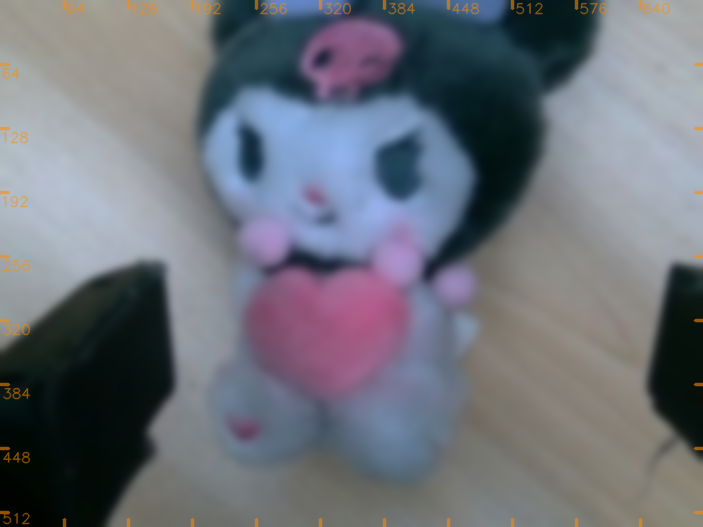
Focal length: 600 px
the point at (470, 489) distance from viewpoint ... 163 mm.
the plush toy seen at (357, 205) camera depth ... 110 mm.
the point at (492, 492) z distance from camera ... 163 mm.
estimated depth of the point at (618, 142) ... 156 mm.
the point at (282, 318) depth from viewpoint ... 111 mm.
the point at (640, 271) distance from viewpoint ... 158 mm.
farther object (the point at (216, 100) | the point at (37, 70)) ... The point at (37, 70).
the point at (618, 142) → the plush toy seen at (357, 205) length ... 86 mm.
